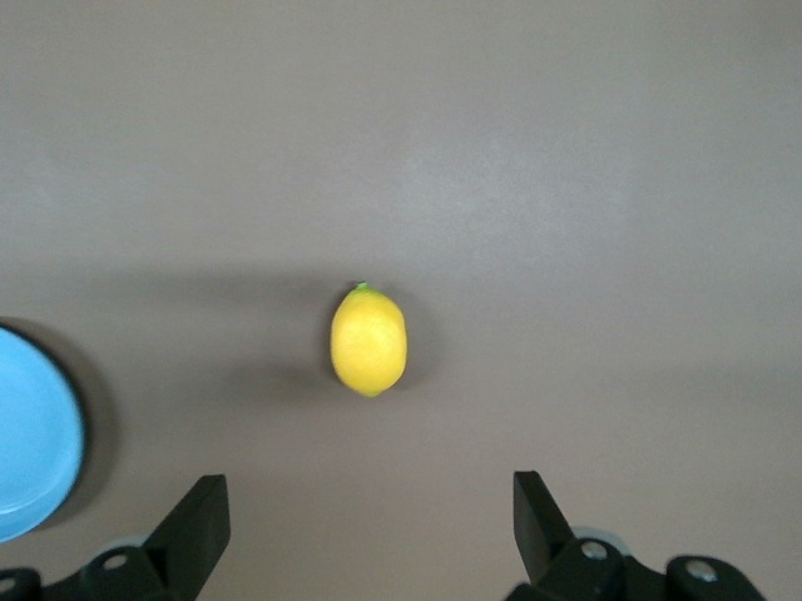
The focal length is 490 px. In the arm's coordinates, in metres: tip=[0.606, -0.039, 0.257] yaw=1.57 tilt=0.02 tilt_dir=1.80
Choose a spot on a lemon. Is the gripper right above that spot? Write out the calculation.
Lemon: at (369, 332)
Spot straight below the gripper: (383, 350)
Gap right in the picture ~ -0.011 m
Gap up in the picture ~ 0.014 m
Picture right, in the arm's axes = (cos(yaw), sin(yaw)) = (cos(1.57), sin(1.57)) = (0.001, 1.000)
Picture up, in the arm's axes = (-sin(yaw), cos(yaw)) = (-1.000, 0.001)
Move = gap right * picture right + gap up * picture up = -0.011 * (0.001, 1.000) + 0.014 * (-1.000, 0.001) = (-0.014, -0.011) m
Goal = tip + move = (0.606, -0.039) + (-0.014, -0.011) = (0.592, -0.050) m
Length of the move = sqrt((-0.014)**2 + (-0.011)**2) = 0.018 m
Lined up (within 0.02 m)? 0.018 < 0.02, so yes
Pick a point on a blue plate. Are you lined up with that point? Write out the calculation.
Blue plate: at (40, 412)
Spot straight below the gripper: (383, 350)
Gap right in the picture ~ -0.298 m
Gap up in the picture ~ -0.058 m
Picture right, in the arm's axes = (cos(yaw), sin(yaw)) = (cos(1.57), sin(1.57)) = (0.001, 1.000)
Picture up, in the arm's axes = (-sin(yaw), cos(yaw)) = (-1.000, 0.001)
Move = gap right * picture right + gap up * picture up = -0.298 * (0.001, 1.000) + (-0.058) * (-1.000, 0.001) = (0.058, -0.298) m
Goal = tip + move = (0.606, -0.039) + (0.058, -0.298) = (0.664, -0.337) m
Length of the move = sqrt(0.058**2 + (-0.298)**2) = 0.304 m
Lined up (within 0.02 m)? 0.304 >= 0.02, so no
